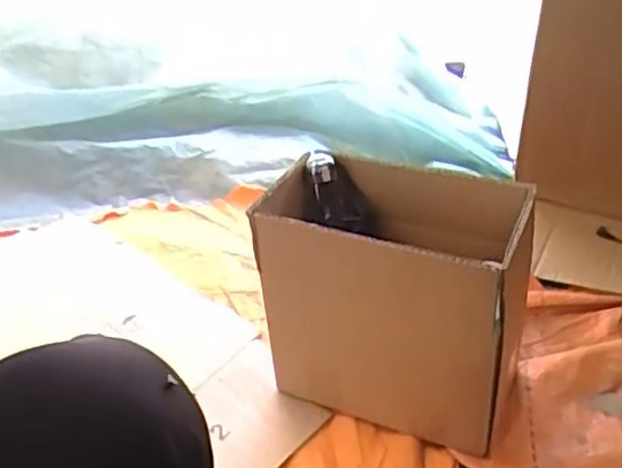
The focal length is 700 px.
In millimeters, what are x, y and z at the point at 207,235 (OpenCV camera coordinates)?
(-169, 2, 1146)

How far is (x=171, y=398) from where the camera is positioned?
328 mm

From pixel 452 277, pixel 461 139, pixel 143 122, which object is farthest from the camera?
pixel 143 122

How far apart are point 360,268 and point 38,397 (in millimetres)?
421

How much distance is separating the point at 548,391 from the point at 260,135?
28.63 inches

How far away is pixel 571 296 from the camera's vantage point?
3.145ft

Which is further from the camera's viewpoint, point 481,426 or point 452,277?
point 481,426

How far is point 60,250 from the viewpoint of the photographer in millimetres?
1163

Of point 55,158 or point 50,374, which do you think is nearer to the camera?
point 50,374

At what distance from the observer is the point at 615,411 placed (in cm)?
82.2

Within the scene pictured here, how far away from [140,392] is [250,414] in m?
0.537

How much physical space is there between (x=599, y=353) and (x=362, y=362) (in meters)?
0.293

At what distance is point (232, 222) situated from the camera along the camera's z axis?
1.208m

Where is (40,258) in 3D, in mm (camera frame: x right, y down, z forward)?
(-446, 40, 1148)

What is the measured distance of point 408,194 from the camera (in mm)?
786

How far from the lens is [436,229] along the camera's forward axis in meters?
0.808

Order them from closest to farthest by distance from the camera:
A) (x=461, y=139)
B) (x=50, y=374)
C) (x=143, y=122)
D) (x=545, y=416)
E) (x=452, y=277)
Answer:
(x=50, y=374) < (x=452, y=277) < (x=545, y=416) < (x=461, y=139) < (x=143, y=122)

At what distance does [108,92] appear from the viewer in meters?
1.352

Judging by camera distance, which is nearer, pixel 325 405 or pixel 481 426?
pixel 481 426

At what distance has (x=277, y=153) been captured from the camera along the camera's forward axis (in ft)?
4.141

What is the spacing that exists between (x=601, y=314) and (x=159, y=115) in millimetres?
915

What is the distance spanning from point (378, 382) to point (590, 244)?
447mm

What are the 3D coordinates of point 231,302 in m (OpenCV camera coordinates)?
(-0.113, 0.098, 0.996)
